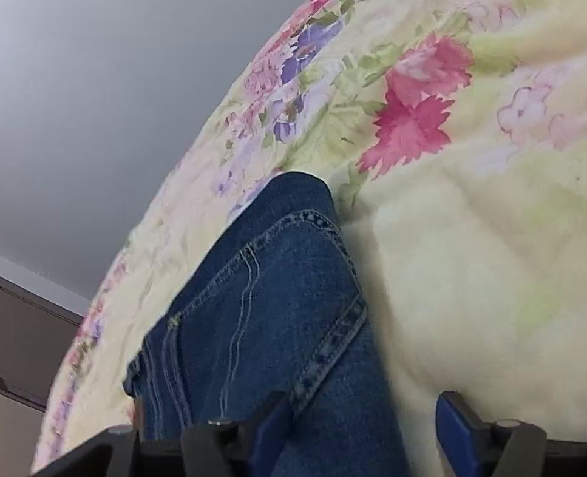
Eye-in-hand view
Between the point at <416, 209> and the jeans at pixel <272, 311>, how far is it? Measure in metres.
Taking depth into account, the jeans at pixel <272, 311> and the point at <416, 209> are 0.078 m apart.

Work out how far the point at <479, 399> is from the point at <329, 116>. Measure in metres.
A straight line from the point at <479, 399> to the point at <329, 116> would be 0.233 m long.

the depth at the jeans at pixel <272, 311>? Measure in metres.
The scene depth at the jeans at pixel <272, 311> is 0.189 m.

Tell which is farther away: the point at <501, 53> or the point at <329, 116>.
Measured from the camera, the farther of the point at <501, 53> and the point at <329, 116> is the point at <329, 116>.

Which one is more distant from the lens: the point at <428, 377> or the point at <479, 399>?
Measured from the camera, the farther of the point at <428, 377> and the point at <479, 399> is the point at <428, 377>.

